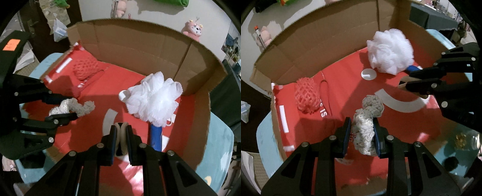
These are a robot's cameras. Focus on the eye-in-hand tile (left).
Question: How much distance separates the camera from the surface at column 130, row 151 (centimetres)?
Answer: 7

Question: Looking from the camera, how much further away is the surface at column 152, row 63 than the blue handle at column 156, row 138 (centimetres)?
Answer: 4

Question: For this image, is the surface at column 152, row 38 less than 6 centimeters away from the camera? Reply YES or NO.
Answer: NO

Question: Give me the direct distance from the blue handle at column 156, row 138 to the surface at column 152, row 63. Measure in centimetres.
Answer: 16

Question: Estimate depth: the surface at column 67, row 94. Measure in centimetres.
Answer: 18

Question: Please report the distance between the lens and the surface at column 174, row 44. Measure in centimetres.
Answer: 12

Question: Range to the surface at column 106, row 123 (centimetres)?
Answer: 17

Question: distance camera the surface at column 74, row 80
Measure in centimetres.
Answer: 23

